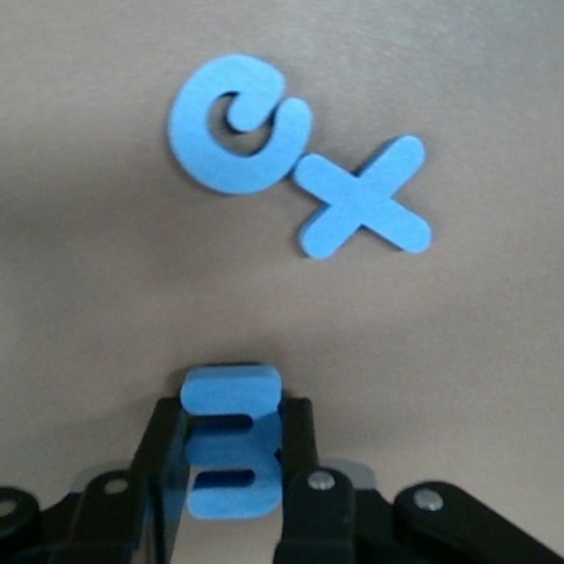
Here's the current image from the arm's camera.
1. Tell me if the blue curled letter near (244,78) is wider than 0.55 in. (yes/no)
yes
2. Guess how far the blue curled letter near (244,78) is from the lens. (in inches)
approximately 6 in
